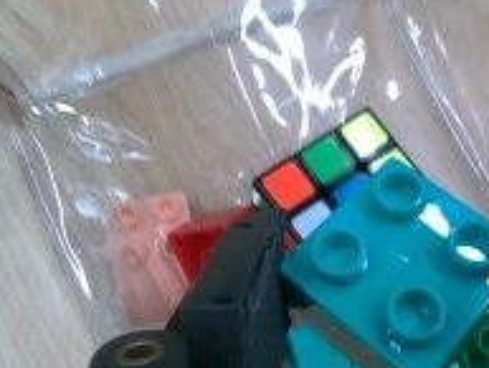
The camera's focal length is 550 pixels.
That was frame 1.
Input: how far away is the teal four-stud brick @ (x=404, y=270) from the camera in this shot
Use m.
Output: Roughly 0.086 meters from the viewpoint.
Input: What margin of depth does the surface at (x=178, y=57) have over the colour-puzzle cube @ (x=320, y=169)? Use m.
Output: 0.077 meters more distance.
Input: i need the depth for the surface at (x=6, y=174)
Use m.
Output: About 0.257 meters.
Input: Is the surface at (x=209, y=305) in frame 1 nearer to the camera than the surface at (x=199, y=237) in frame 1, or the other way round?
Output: The surface at (x=209, y=305) in frame 1 is nearer.
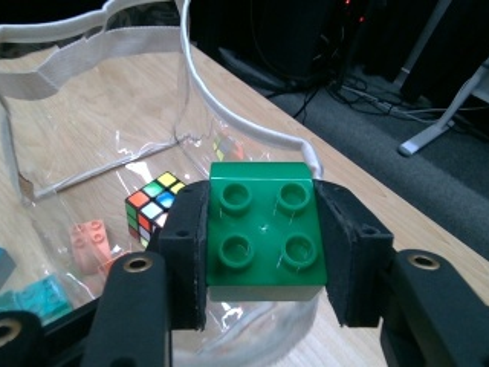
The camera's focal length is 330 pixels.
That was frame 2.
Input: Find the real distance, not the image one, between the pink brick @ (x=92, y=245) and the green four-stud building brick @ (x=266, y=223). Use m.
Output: roughly 0.265 meters
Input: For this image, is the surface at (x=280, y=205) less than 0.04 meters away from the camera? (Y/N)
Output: N
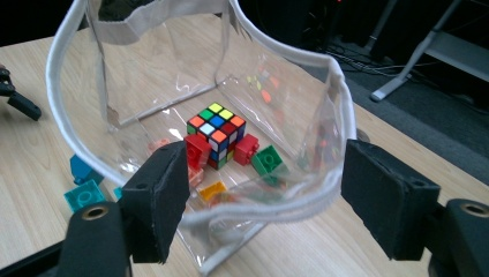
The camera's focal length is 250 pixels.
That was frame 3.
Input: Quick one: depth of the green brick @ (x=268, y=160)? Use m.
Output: Estimated at 0.339 meters.
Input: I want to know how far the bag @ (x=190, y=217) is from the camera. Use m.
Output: That's 0.111 meters.
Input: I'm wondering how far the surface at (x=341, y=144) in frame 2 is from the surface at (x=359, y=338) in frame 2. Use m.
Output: Somewhere around 1.377 meters.
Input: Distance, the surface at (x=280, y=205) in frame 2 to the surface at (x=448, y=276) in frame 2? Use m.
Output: approx 0.044 meters
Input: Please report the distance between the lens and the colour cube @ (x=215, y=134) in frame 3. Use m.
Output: It's 0.310 meters away.
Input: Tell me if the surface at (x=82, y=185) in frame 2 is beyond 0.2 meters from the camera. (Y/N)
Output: Y
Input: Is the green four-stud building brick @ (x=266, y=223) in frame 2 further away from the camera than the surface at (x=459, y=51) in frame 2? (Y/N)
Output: N
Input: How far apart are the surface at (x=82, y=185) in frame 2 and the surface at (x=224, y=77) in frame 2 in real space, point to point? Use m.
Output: I'd say 0.321 meters.
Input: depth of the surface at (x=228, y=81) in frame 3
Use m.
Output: About 0.447 meters from the camera.
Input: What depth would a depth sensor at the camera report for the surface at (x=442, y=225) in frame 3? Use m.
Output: I'd say 0.062 meters.
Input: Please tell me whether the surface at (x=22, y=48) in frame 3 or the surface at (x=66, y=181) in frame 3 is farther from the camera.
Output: It's the surface at (x=22, y=48) in frame 3.
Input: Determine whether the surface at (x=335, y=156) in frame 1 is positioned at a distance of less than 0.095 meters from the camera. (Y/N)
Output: N
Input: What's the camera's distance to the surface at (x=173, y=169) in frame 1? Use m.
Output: It's about 0.260 meters away.
